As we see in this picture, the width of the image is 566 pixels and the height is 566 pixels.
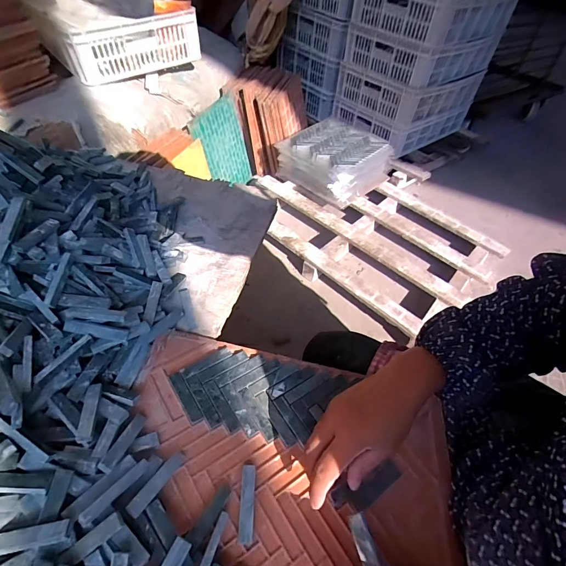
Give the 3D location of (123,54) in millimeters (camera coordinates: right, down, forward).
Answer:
(-458, -655, 1003)

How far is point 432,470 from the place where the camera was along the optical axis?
0.372m

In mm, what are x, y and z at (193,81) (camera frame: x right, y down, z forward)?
(-315, -713, 1240)

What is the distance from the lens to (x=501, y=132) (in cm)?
169.8

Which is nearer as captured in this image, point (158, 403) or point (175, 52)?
point (158, 403)

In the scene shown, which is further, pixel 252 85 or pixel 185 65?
pixel 252 85

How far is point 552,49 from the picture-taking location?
5.407ft

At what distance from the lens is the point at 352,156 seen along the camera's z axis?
48.76 inches

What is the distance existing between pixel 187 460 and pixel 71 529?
0.103m

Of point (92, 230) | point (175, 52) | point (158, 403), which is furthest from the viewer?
point (175, 52)

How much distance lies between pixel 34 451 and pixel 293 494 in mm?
236

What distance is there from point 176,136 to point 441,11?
0.878m

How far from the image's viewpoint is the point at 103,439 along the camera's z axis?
0.328 meters

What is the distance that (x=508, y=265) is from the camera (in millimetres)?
1141

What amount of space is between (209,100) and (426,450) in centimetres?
130.6

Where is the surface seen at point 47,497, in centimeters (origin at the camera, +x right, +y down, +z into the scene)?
(-19.4, 17.7, 28.9)

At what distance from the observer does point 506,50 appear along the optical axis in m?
1.617

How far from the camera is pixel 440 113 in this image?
4.847ft

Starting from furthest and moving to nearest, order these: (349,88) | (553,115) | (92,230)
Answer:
(553,115) → (349,88) → (92,230)

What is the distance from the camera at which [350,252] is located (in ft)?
3.935

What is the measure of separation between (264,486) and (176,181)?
516 mm

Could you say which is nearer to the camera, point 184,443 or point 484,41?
point 184,443

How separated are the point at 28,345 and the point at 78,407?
0.077 meters
